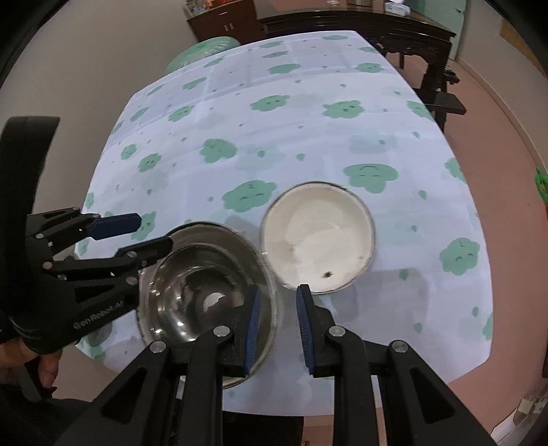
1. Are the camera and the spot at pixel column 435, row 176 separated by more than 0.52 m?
no
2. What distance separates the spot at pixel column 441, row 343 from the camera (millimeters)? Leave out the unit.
159
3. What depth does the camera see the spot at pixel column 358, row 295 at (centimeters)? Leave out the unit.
20.3
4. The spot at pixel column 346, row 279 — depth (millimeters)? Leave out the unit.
185
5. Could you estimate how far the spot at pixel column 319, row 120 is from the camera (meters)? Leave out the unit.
0.276
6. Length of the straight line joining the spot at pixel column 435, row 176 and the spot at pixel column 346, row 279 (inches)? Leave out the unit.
7.6
